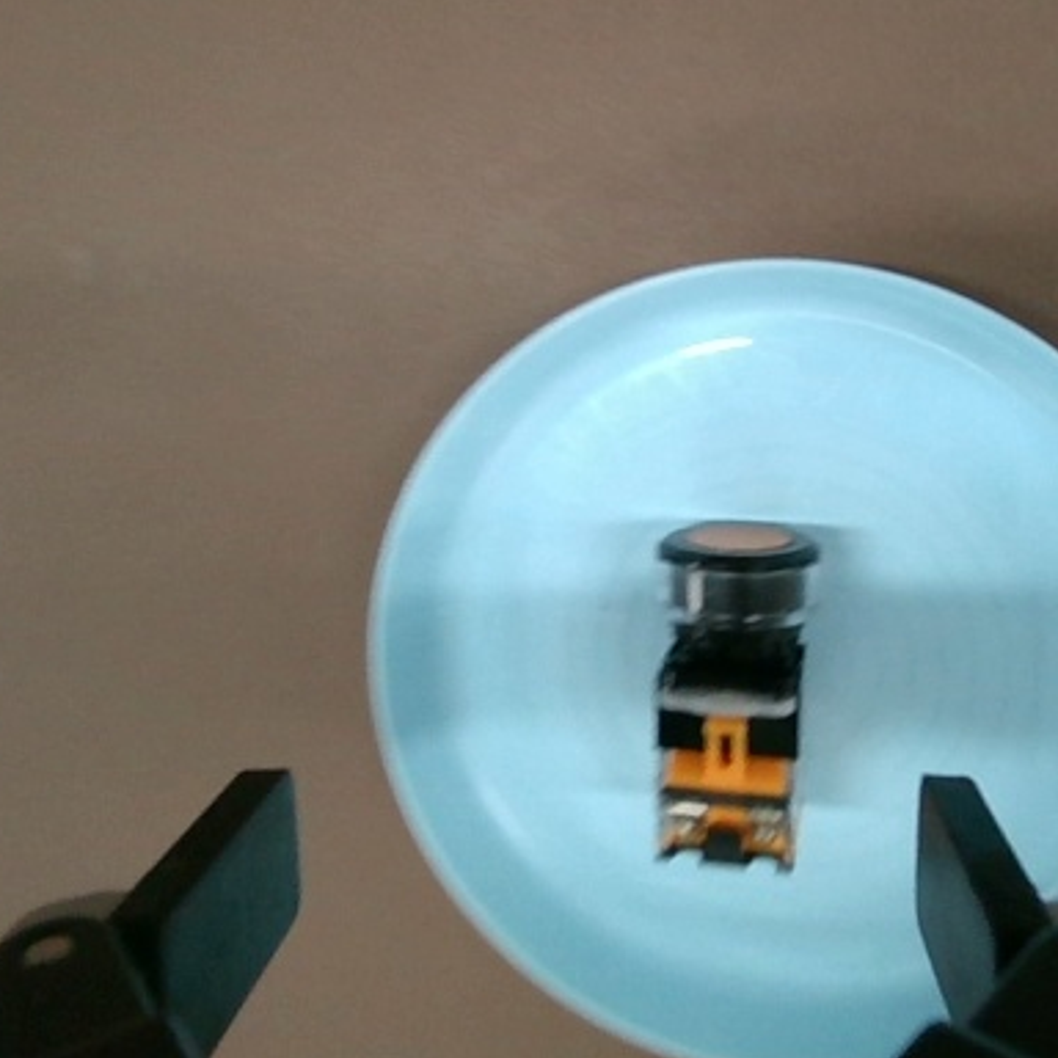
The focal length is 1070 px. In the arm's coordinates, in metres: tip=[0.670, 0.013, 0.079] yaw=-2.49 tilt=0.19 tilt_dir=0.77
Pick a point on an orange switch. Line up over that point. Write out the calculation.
Orange switch: pixel (734, 698)
Going straight down, the gripper lands at: (667, 713)
Gap right in the image ~ 0.014 m
Gap up in the image ~ 0.003 m
Image right, in the arm's axes = (cos(yaw), sin(yaw)) = (cos(-2.49), sin(-2.49)) = (-0.795, -0.606)
Image up, in the arm's axes = (-sin(yaw), cos(yaw)) = (0.606, -0.795)
Move = gap right * image right + gap up * image up = 0.014 * (-0.795, -0.606) + 0.003 * (0.606, -0.795) = (-0.009, -0.011) m
Goal = tip + move = (0.670, 0.013) + (-0.009, -0.011) = (0.661, 0.002) m
Distance to move = sqrt((-0.009)**2 + (-0.011)**2) = 0.014 m
Lined up already (within 0.02 m)? 0.014 < 0.02, so yes
